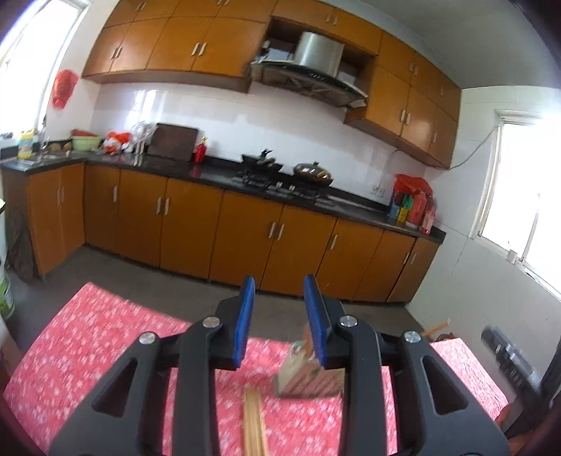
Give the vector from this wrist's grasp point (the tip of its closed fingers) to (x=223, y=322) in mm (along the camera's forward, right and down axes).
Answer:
(-52, -22, 2)

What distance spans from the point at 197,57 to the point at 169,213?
115.5cm

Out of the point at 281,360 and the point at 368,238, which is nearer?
the point at 281,360

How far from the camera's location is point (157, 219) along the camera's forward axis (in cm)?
127.5

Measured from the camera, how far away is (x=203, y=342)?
0.211 ft

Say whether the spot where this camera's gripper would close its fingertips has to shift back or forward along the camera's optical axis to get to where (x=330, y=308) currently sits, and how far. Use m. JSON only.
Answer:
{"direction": "back", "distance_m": 0.043}

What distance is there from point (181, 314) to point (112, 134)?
5.559 feet

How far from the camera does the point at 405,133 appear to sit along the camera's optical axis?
146.7 cm

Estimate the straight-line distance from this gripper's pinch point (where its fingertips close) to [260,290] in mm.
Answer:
1519

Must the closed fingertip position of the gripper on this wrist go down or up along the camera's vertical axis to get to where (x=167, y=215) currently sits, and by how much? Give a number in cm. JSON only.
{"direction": "up", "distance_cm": 12.6}

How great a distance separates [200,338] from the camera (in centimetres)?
6.6

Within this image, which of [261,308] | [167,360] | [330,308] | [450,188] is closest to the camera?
[167,360]

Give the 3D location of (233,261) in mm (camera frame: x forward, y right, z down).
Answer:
(1450, -318, 220)

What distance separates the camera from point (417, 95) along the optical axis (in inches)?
53.06

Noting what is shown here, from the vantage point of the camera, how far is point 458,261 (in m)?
1.399

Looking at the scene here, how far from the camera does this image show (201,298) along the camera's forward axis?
4.408 ft

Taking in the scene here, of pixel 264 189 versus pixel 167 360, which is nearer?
pixel 167 360

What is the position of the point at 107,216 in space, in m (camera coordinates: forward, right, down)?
(1.215, -1.277, -0.090)

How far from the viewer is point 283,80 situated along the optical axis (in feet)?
4.520

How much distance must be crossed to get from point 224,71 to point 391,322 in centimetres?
241.1

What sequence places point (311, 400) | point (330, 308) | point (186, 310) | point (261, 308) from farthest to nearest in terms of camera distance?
point (261, 308) → point (186, 310) → point (311, 400) → point (330, 308)

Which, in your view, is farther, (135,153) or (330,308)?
(135,153)

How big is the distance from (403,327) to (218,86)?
2.646 m

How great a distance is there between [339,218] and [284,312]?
2.514 feet

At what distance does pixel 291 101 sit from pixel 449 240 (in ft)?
6.288

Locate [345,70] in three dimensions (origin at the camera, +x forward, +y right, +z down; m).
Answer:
(1.568, 0.625, -1.501)

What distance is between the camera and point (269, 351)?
1.300ft
